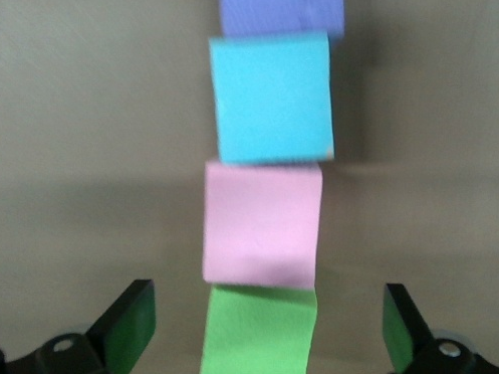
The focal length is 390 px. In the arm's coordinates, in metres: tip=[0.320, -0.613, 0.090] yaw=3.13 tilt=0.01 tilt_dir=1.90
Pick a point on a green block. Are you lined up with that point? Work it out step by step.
Green block: pixel (258, 337)
Spot straight below the gripper: (274, 266)
Error right in the picture ≈ -0.010 m
Error up in the picture ≈ -0.040 m
Picture right, in the arm's axes = (cos(yaw), sin(yaw)) = (cos(3.13), sin(3.13)) = (-1.000, 0.012)
Picture up, in the arm's axes = (-sin(yaw), cos(yaw)) = (-0.012, -1.000)
Move = error right × picture right + error up × picture up = -0.010 × (-1.000, 0.012) + (-0.040) × (-0.012, -1.000) = (0.010, 0.040) m
Goal = tip + move = (0.320, -0.613) + (0.010, 0.040) = (0.330, -0.573) m
Length of the move = √(0.010² + 0.040²) = 0.041 m
Lined up (within 0.02 m)? 0.041 ≥ 0.02, so no
